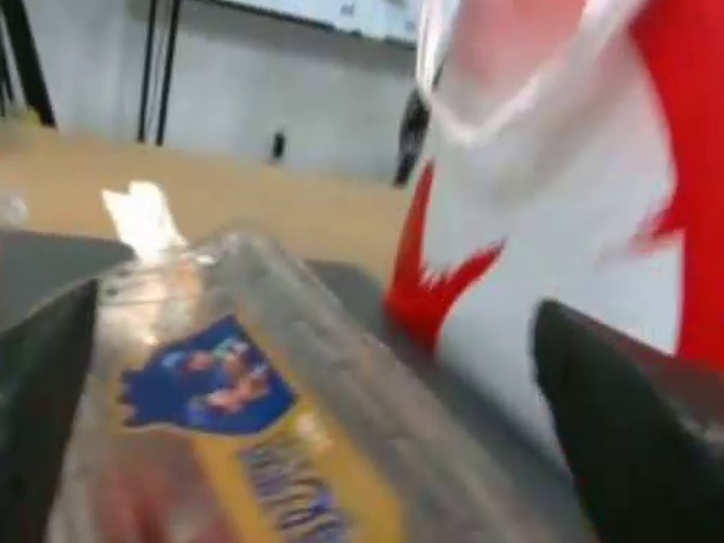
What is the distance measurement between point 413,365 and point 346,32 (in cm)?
271.1

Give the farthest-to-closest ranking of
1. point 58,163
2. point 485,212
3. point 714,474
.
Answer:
point 58,163 → point 485,212 → point 714,474

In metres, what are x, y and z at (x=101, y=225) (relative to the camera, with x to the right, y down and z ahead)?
(-0.182, -0.025, 0.468)

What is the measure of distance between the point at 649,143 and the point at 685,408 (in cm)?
18.3

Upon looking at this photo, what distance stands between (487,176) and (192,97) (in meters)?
2.74

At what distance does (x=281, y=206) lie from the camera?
64.1cm

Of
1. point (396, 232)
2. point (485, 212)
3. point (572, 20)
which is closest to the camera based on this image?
point (572, 20)

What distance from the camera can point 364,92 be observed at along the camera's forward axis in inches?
130.48

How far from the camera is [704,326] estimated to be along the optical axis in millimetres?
265

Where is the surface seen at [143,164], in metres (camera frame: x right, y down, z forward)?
(-0.202, -0.074, 0.628)

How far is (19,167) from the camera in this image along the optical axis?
520 millimetres

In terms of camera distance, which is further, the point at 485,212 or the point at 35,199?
the point at 35,199

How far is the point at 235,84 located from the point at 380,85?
71.1 cm

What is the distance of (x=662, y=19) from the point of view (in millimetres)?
264

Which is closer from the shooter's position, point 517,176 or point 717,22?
point 717,22

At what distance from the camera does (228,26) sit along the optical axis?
2.92 meters

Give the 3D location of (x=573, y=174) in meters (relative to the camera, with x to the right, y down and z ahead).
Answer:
(0.084, -0.029, 0.303)

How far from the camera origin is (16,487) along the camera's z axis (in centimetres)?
9.0

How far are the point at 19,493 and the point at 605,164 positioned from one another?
249mm

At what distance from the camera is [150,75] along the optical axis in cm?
247.1

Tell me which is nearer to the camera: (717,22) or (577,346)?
(577,346)

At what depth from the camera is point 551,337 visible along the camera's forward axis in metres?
0.14

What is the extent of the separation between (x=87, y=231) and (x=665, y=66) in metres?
0.34
